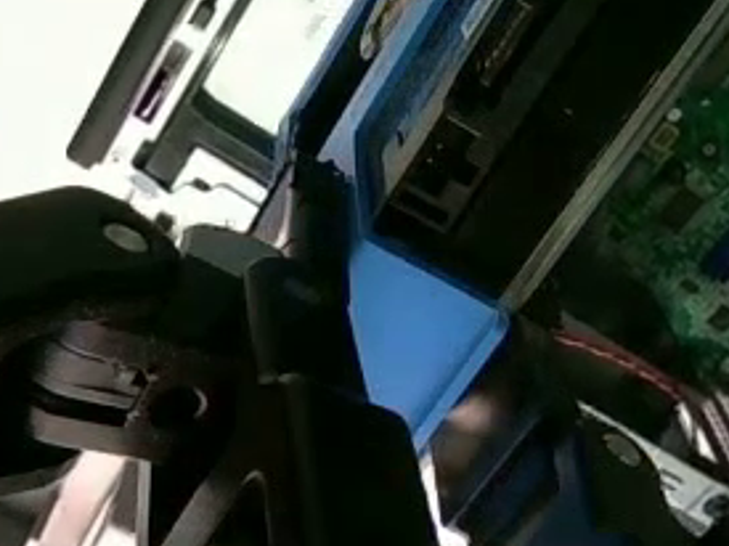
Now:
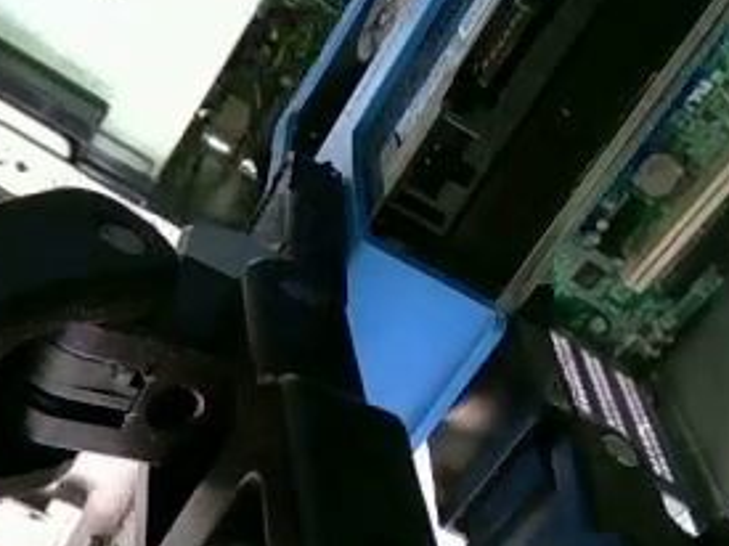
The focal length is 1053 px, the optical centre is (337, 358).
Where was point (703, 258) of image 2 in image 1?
out of view
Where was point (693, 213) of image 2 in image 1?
out of view
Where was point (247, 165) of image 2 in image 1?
hidden
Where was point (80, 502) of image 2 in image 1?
hidden
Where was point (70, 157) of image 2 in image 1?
hidden
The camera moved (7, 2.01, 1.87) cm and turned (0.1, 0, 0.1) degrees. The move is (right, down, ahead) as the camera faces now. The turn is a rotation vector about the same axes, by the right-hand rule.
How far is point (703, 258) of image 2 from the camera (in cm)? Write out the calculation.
Match in image 1: out of view, so can't triangulate
Depth by eye: about 48.7 cm
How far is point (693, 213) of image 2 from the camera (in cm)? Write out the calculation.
Match in image 1: out of view, so can't triangulate
Depth by eye: about 46.9 cm
